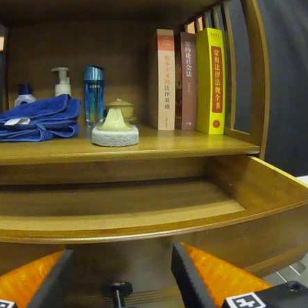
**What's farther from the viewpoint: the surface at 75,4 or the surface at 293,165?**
The surface at 293,165, it's more distant.

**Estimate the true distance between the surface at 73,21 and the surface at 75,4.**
Roughly 120 millimetres in a straight line.

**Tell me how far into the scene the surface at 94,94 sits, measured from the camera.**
The camera is 560 millimetres from the surface at 94,94.

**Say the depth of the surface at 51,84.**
568 millimetres.

